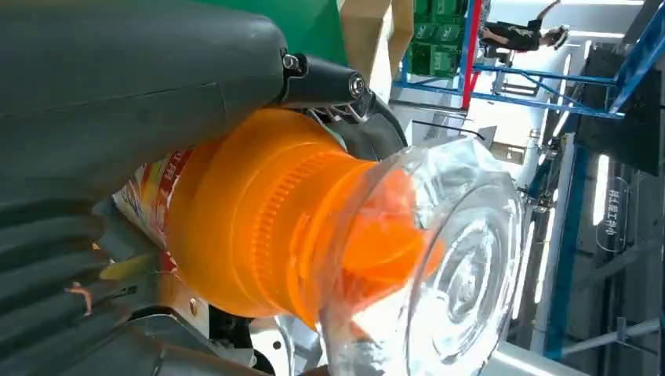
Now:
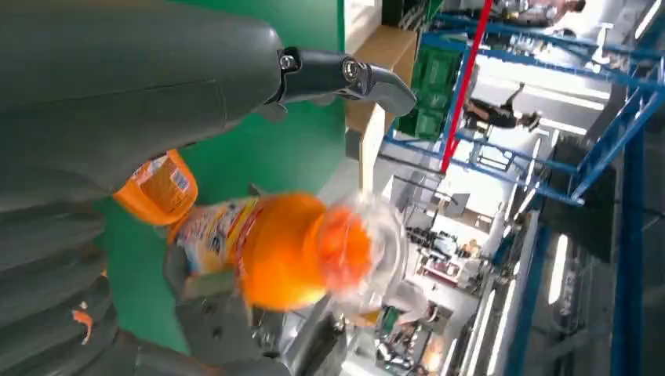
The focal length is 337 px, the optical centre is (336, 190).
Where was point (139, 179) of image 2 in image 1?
hidden
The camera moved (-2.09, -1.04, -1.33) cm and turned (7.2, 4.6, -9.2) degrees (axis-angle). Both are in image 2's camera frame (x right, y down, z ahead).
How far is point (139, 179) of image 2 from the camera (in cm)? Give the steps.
Same point in image 1: hidden, so can't triangulate
Estimated depth: about 35.5 cm
